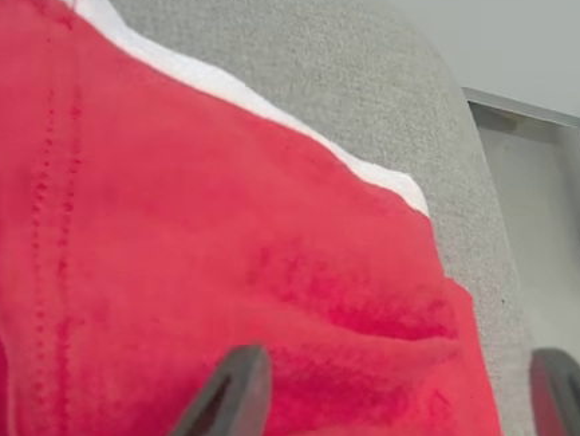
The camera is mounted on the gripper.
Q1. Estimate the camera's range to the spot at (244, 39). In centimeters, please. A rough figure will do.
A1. 29

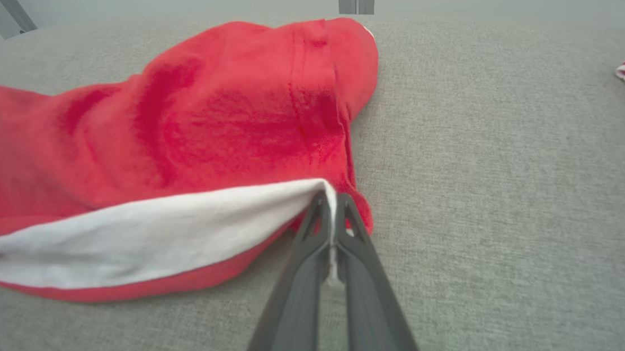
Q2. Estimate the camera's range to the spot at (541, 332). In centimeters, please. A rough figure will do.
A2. 10

